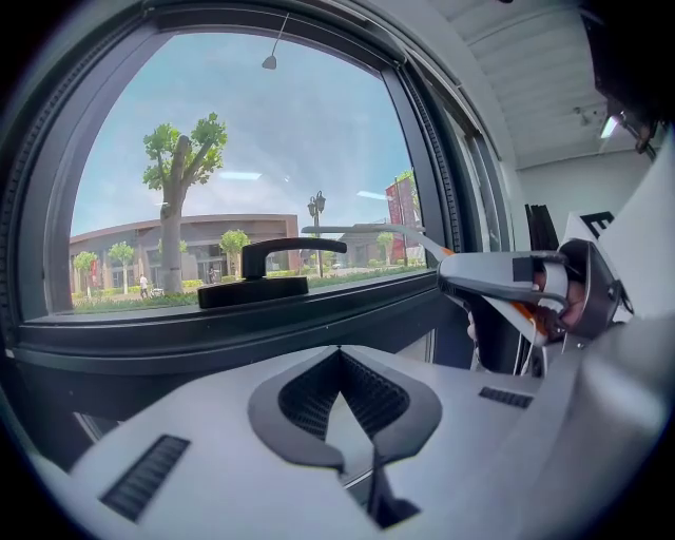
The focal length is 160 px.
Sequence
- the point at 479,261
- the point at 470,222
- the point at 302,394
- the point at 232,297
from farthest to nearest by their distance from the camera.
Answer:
the point at 470,222, the point at 232,297, the point at 479,261, the point at 302,394

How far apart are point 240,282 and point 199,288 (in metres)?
0.043

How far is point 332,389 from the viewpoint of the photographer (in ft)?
0.304

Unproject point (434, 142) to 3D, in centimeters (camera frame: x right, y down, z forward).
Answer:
(24.3, -31.6, 30.2)

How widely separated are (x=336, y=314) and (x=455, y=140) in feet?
1.668

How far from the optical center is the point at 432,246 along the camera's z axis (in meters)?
0.155

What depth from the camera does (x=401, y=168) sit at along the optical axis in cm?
34.5

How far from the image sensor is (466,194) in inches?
11.64

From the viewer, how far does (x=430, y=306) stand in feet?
0.803

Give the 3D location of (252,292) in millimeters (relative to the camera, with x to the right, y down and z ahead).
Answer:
(-86, 25, 151)

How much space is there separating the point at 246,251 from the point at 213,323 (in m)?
0.077

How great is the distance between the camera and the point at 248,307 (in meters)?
0.140

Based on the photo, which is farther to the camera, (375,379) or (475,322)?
(475,322)

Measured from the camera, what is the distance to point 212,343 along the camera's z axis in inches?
4.23

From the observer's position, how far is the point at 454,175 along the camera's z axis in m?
0.302

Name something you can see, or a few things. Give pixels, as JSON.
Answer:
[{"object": "squeegee", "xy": [363, 228]}]

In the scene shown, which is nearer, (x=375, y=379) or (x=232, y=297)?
(x=375, y=379)

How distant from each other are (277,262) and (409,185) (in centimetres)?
36.8
